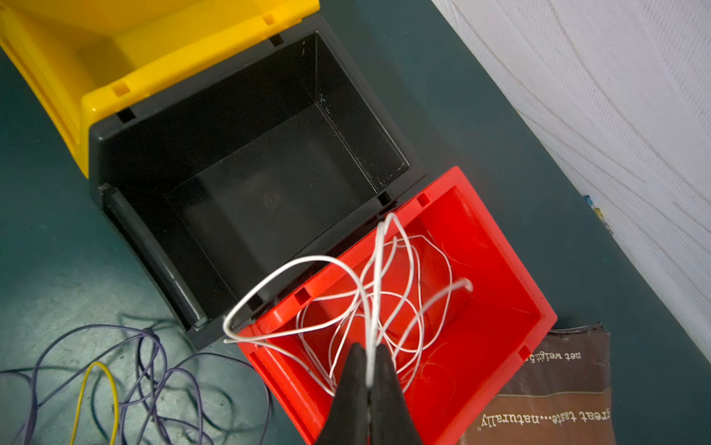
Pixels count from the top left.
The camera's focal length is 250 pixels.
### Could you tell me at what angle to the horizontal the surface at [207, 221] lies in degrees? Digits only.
3

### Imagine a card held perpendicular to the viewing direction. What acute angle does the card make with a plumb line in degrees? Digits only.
76

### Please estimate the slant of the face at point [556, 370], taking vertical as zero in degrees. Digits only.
85

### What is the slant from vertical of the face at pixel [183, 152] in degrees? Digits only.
1

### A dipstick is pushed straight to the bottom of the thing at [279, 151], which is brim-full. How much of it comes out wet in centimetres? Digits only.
8

